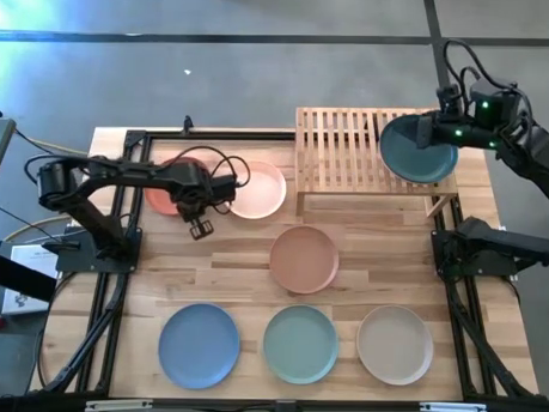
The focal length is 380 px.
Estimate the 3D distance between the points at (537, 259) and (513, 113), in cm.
33.2
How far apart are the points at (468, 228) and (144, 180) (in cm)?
74.2
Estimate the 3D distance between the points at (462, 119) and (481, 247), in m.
0.35
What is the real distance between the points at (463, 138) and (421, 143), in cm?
8.9
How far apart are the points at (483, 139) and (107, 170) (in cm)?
68.4
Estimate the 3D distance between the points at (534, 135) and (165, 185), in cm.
67.9
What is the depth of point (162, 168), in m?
0.78
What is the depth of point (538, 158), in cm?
62.4
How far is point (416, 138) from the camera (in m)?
0.68
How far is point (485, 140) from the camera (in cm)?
68.2
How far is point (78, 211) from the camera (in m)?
0.77
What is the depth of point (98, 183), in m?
0.70
